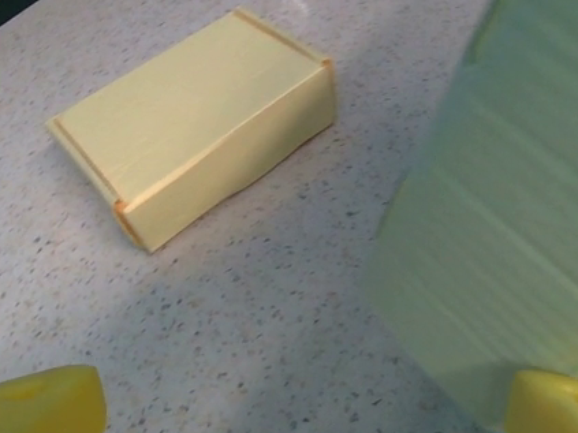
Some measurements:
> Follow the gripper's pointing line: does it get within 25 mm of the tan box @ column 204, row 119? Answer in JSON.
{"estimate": false}
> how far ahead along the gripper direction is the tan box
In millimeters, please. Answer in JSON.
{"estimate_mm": 226}
